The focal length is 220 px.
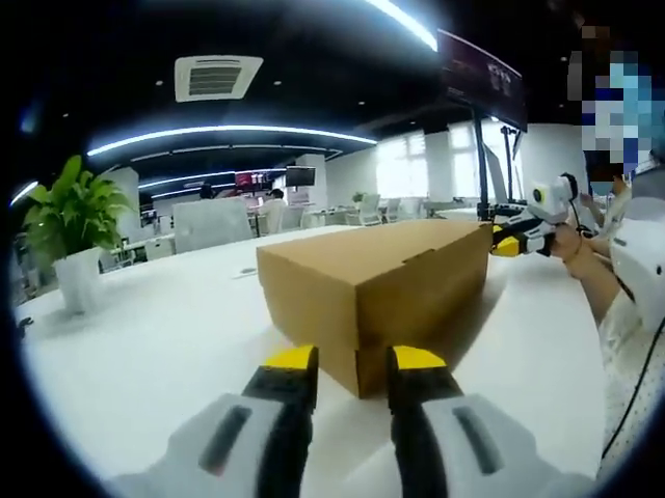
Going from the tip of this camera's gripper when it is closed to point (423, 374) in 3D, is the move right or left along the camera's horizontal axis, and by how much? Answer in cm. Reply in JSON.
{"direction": "right", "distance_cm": 3.5}

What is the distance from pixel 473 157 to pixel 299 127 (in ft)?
12.137

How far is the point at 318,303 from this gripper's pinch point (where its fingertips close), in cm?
2.8

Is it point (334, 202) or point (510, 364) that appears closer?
point (510, 364)

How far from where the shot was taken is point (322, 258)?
159mm

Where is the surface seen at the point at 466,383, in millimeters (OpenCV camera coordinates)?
(89, 99, 125)

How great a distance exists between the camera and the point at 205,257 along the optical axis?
655 millimetres

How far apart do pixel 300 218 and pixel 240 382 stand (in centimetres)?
292.3

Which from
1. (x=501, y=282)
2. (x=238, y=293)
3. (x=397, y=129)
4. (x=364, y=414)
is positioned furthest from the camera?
(x=397, y=129)

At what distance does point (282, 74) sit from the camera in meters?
1.955

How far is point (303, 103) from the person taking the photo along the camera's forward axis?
2.890 m

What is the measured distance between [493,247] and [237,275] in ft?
1.615

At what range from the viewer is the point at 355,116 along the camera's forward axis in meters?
3.706

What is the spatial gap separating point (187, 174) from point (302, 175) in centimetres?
366.2

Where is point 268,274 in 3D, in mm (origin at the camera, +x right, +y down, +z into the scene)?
(-78, 22, 204)

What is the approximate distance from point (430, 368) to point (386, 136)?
5.873 meters

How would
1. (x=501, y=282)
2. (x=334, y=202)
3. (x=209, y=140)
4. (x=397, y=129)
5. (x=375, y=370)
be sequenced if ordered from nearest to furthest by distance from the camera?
(x=375, y=370) → (x=501, y=282) → (x=209, y=140) → (x=397, y=129) → (x=334, y=202)

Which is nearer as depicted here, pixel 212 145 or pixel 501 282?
pixel 501 282

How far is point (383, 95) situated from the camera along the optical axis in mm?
2881

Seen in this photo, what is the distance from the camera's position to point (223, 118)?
2.683 meters

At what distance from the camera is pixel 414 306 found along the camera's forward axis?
5.92 inches

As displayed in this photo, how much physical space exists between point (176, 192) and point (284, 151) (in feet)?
10.625

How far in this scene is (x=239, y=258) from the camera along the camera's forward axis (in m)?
0.594

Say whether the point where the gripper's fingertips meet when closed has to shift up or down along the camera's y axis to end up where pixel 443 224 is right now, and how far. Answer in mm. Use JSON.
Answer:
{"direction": "up", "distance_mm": 91}

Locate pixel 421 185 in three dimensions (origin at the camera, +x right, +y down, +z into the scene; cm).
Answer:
(171.1, -157.9, 476.4)

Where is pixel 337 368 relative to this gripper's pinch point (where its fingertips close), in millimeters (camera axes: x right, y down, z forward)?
(-6, 34, 18)

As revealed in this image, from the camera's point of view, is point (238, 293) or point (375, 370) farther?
point (238, 293)
